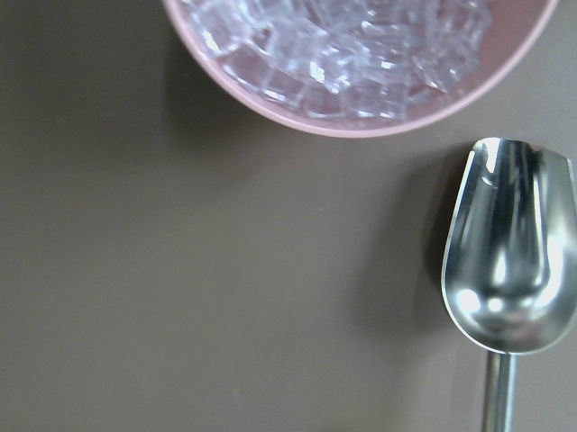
**Give an estimate of the distance between the point at x=169, y=328 and the point at x=492, y=332. Answer in cm. Leave out the unit.**
24.1

**The point at x=65, y=411 is how far from the camera? Answer in cm. Leave out the unit.**
33.2

**How far away does the point at x=169, y=328 sit from the point where this was shot? Answer in cm. Leave out the unit.**
32.4

**For this image, determine the depth of the point at x=564, y=341. Answer in cm. Leave out the unit.**
33.8

